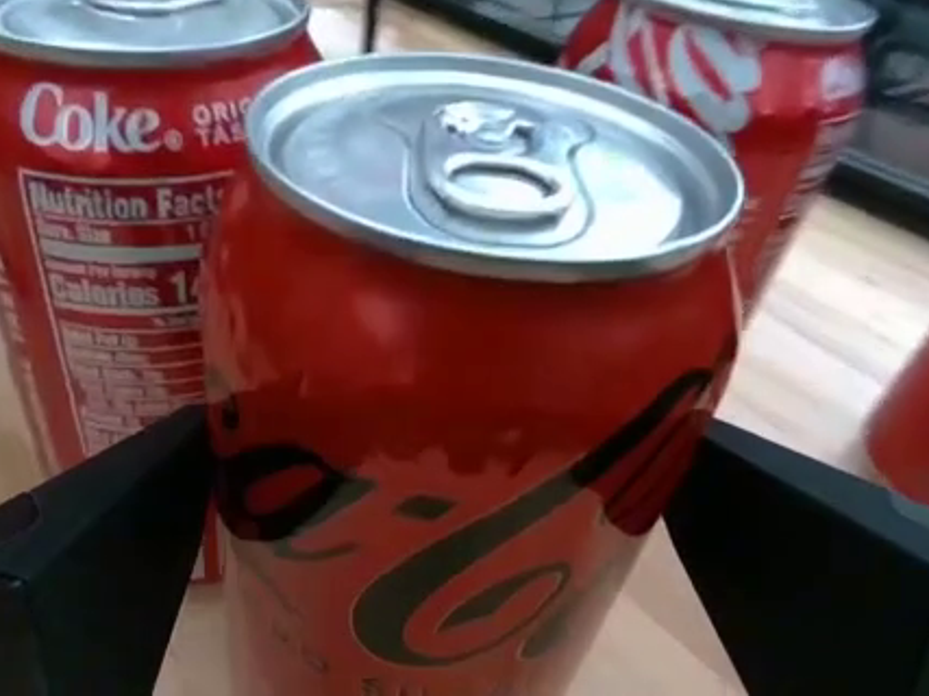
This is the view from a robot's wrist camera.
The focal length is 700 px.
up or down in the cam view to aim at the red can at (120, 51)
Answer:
up
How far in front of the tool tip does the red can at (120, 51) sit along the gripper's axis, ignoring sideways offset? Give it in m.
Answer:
0.013
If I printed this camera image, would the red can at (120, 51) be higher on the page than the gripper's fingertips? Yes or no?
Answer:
Yes
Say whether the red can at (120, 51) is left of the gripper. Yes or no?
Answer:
Yes
